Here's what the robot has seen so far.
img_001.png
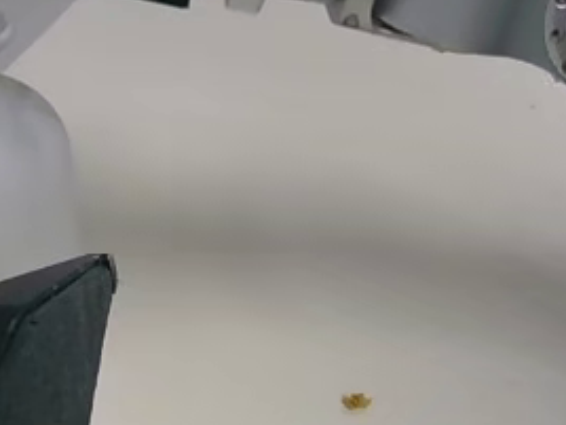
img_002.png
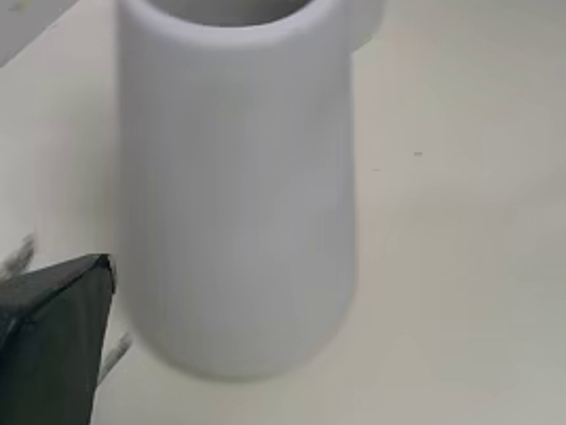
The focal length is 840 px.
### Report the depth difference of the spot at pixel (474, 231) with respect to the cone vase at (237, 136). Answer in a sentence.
The spot at pixel (474, 231) is 0.120 metres farther back.

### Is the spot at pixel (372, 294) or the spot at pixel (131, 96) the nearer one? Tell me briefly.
Looks like the spot at pixel (131, 96).

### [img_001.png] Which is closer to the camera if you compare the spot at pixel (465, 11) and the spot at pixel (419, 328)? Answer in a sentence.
The spot at pixel (465, 11) is in front.

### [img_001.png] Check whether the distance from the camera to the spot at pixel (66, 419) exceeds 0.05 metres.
yes

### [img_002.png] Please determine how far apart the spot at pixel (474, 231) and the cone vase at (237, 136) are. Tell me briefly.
Somewhere around 0.150 metres.

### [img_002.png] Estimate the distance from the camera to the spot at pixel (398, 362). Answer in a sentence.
I'd say 0.288 metres.

